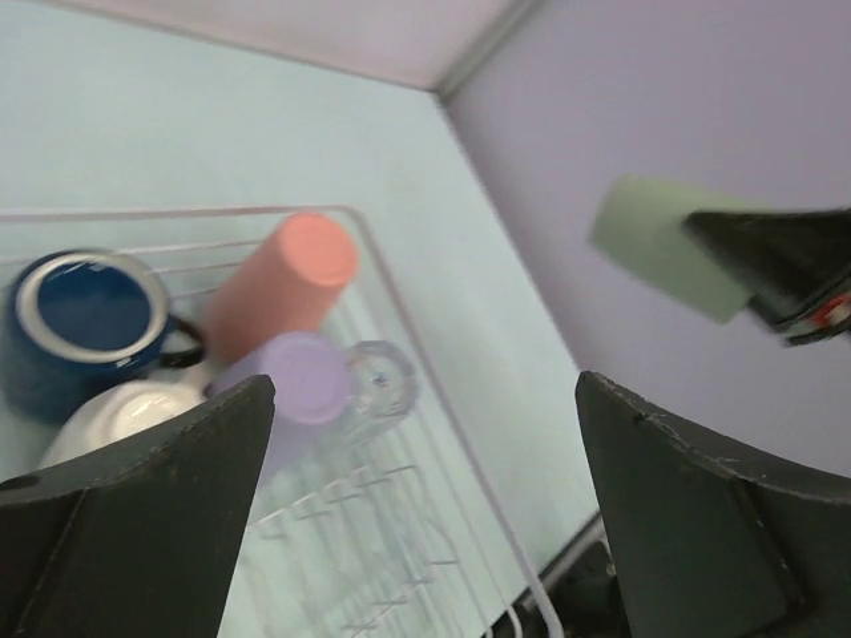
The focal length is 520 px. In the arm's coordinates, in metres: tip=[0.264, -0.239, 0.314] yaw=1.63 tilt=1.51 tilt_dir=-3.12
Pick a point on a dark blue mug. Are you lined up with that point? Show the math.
Dark blue mug: at (79, 326)
Spot straight below the gripper: (141, 556)
Error right in the image ≈ -0.088 m
Error up in the image ≈ 0.094 m
Image right, in the arm's axes = (cos(yaw), sin(yaw)) = (cos(1.63), sin(1.63)) = (-0.059, 0.998)
Image up, in the arm's axes = (-sin(yaw), cos(yaw)) = (-0.998, -0.059)
Move = error right × image right + error up × image up = -0.088 × (-0.059, 0.998) + 0.094 × (-0.998, -0.059) = (-0.089, -0.093) m
New position = tip + move = (0.264, -0.239) + (-0.089, -0.093) = (0.175, -0.332) m
Distance to move = √((-0.089)² + (-0.093)²) = 0.129 m
Lined up (within 0.02 m)? 0.129 ≥ 0.02, so no
